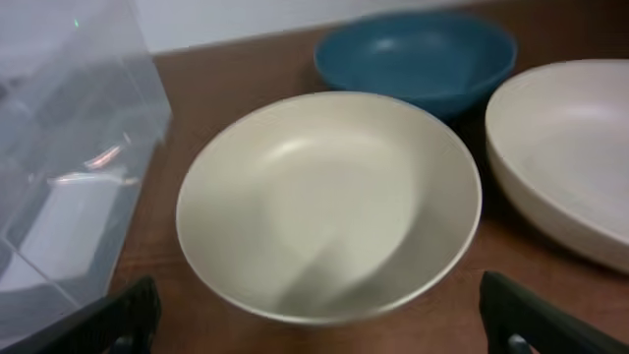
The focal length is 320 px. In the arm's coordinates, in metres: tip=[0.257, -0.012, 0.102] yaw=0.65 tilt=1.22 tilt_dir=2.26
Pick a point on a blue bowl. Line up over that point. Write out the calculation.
Blue bowl: pixel (430, 59)
Going straight down, the gripper lands: below the image
Gap right in the image: about 0.137 m
Gap up in the image: about 0.346 m
Image right, in the arm's axes = (cos(yaw), sin(yaw)) = (cos(0.65), sin(0.65)) = (0.796, 0.605)
Image up, in the arm's axes = (-sin(yaw), cos(yaw)) = (-0.605, 0.796)
Move = gap right * image right + gap up * image up = 0.137 * (0.796, 0.605) + 0.346 * (-0.605, 0.796) = (-0.100, 0.358) m
Goal = tip + move = (0.257, -0.012) + (-0.100, 0.358) = (0.157, 0.346) m
Distance to move = sqrt((-0.100)^2 + 0.358^2) = 0.372 m
Lined up to begin with (within 0.02 m)? 0.372 >= 0.02, so no
